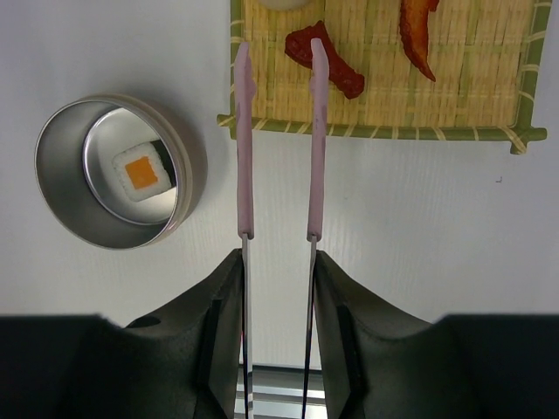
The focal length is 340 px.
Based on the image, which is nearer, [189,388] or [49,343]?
[49,343]

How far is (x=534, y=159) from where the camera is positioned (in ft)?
0.834

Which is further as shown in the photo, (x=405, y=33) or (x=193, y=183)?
(x=193, y=183)

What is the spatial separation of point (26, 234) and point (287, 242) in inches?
9.97

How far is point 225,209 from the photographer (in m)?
0.295

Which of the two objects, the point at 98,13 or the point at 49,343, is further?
the point at 98,13

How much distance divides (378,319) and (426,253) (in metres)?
0.232

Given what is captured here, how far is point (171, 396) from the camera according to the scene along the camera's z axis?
0.185 feet

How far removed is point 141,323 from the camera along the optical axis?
0.072 m

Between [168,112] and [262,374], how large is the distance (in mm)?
262

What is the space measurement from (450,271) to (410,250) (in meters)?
0.039

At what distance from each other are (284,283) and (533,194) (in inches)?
8.39

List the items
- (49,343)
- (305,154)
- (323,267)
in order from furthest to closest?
(305,154)
(323,267)
(49,343)

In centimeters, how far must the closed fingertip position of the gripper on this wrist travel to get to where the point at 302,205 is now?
14.1

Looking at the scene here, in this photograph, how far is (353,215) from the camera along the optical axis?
0.284m

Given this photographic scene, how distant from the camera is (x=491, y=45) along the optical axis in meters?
0.230

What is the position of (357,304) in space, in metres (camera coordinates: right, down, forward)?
(0.019, 0.023, 0.087)

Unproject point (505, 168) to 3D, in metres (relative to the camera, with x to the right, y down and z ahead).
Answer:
(0.170, -0.035, 0.259)

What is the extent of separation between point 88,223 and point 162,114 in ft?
0.349

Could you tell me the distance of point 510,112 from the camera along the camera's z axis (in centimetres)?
23.0

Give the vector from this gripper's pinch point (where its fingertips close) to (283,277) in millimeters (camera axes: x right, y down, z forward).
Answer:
(2, 38, 159)

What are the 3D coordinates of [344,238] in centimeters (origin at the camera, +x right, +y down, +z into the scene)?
(5.2, 2.2, 29.0)

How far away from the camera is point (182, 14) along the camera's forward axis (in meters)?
0.253

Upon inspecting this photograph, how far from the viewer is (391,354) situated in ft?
0.152

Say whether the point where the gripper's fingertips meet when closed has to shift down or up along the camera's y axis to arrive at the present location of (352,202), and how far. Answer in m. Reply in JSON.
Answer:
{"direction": "up", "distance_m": 0.028}

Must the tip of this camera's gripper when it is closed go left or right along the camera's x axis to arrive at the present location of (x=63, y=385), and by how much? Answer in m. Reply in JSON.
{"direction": "left", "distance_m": 0.018}

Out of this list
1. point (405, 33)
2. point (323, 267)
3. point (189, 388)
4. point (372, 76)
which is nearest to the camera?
point (189, 388)
